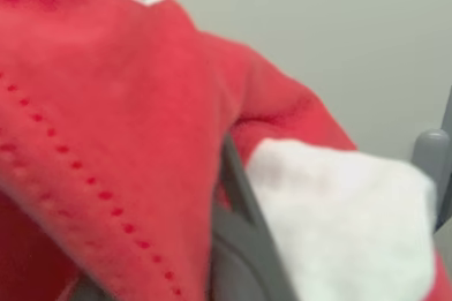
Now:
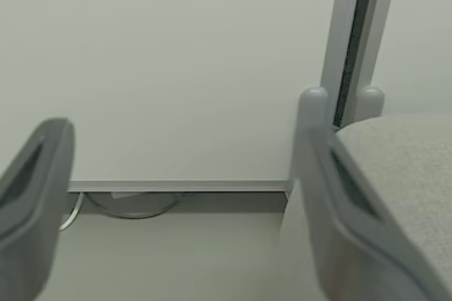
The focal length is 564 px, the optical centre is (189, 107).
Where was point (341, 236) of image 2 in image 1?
on the gripper
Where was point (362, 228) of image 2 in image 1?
on the gripper
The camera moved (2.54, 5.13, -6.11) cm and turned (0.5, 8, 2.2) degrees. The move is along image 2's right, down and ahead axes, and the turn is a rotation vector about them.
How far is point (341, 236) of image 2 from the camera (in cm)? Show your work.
Match in image 1: it moves with the camera, so can't triangulate
Depth by eye ≈ 8.0 cm
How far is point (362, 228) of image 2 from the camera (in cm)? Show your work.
Match in image 1: it moves with the camera, so can't triangulate
Depth by eye ≈ 7.9 cm
